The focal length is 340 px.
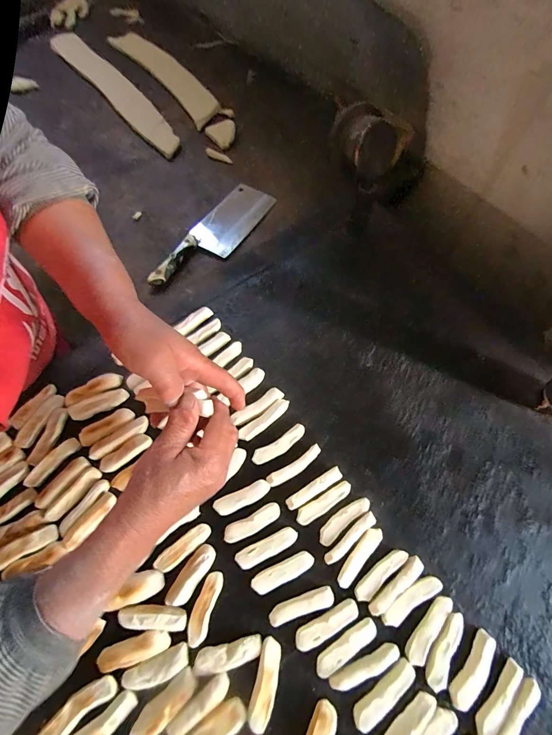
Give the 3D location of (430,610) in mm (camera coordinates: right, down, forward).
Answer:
(158, 248, 343)

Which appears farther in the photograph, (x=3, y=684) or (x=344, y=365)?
(x=344, y=365)

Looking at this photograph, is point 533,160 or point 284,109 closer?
point 533,160

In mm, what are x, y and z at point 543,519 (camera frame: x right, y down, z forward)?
(310, 176, 389)

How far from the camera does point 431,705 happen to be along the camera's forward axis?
31.1 cm

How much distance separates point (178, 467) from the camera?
0.271 m

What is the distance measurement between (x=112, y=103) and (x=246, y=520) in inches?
40.28

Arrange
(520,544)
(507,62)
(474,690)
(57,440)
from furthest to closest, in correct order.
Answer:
(507,62) > (57,440) > (520,544) > (474,690)

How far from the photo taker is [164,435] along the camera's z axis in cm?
28.7

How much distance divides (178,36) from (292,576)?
5.020 ft

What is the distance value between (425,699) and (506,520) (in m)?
0.198

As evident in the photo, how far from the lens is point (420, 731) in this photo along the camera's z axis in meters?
0.303

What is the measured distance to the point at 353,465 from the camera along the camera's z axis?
1.347ft

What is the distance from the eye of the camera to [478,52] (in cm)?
54.8

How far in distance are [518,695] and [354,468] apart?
9.73 inches

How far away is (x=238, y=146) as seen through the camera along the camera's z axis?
2.445 ft

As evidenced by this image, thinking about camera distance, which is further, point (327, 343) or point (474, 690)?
point (327, 343)

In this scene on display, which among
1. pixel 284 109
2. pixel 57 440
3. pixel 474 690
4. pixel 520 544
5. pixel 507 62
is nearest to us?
pixel 474 690

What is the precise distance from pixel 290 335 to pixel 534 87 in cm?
57.1

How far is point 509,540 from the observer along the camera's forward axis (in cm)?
37.9

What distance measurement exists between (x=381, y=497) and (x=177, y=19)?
149.8 centimetres

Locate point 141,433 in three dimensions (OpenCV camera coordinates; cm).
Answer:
(-16.7, 8.2, 41.9)

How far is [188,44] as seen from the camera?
1091 mm
